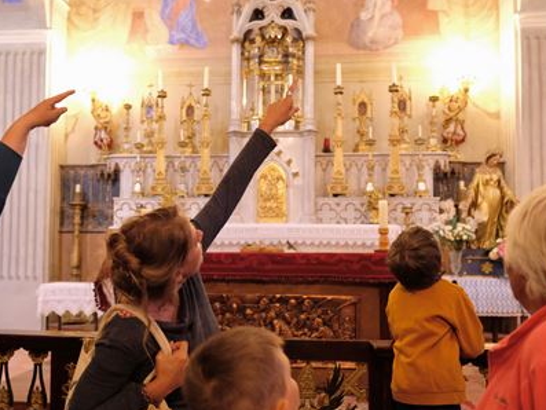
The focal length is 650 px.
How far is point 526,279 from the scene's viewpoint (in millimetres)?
1344

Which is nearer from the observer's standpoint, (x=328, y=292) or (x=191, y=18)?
(x=328, y=292)

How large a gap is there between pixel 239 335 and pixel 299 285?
4.48 meters

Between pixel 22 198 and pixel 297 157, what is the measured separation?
4.22 meters

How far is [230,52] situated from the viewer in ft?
34.8

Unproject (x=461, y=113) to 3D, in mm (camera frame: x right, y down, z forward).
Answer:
(2809, -1368, 10129)

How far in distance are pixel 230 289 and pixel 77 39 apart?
6538 millimetres

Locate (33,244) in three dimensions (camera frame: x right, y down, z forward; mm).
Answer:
(-3609, 590, 9495)

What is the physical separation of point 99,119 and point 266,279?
5.48 meters

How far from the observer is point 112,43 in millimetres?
10543

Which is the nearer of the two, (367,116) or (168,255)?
(168,255)

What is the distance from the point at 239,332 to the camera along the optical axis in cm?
131

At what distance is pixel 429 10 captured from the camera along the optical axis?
1057 centimetres

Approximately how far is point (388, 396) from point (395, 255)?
63 cm

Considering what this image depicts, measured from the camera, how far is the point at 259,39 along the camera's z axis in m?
9.84

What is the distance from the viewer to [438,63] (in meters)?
10.4

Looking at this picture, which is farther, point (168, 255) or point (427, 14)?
point (427, 14)

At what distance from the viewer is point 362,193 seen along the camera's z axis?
9829 millimetres

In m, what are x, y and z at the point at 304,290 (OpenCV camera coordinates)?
(0.27, 0.76, 5.74)

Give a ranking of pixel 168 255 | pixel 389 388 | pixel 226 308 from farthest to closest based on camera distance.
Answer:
pixel 226 308 > pixel 389 388 > pixel 168 255

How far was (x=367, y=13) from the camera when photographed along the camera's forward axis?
1059 cm

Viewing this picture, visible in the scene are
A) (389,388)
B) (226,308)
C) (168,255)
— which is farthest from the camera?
(226,308)

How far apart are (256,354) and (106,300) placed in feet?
3.82
